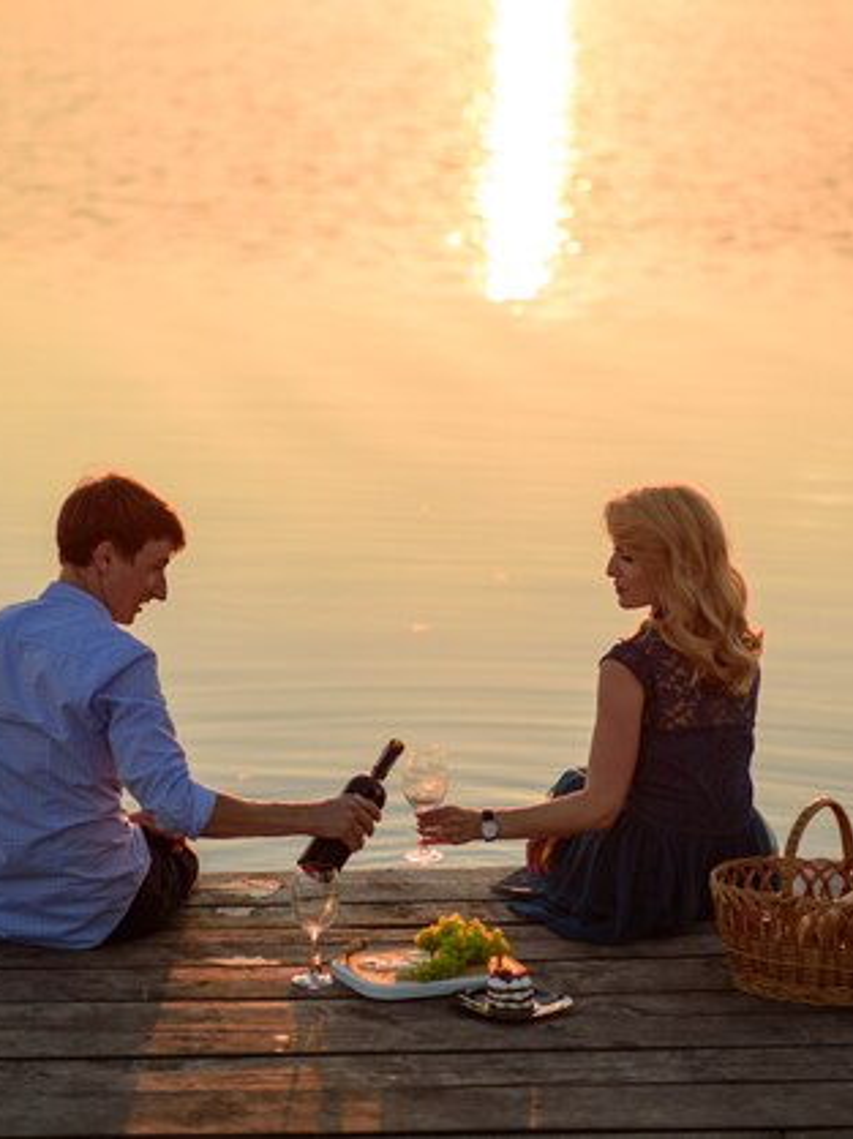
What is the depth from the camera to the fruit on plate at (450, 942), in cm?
658.2
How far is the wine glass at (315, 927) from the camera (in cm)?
647.3
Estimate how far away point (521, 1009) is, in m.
6.410
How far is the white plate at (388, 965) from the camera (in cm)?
655.9
